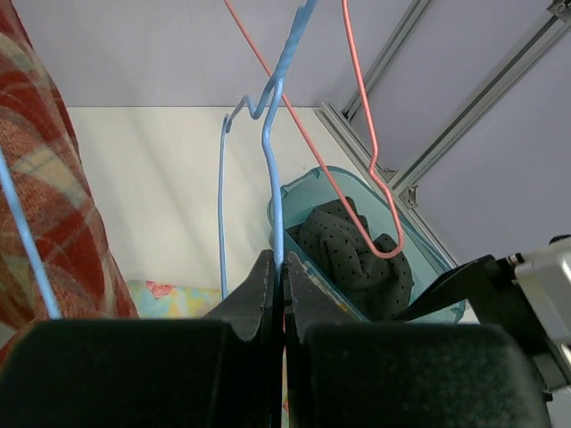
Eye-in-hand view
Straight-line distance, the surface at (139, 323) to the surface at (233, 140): 74.4 centimeters.
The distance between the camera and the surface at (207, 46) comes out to 65.7 centimeters.
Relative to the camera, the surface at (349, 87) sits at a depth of 96.3 centimeters.
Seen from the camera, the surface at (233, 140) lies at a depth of 74.9 centimeters.
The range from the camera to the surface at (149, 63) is 63.0 centimeters.
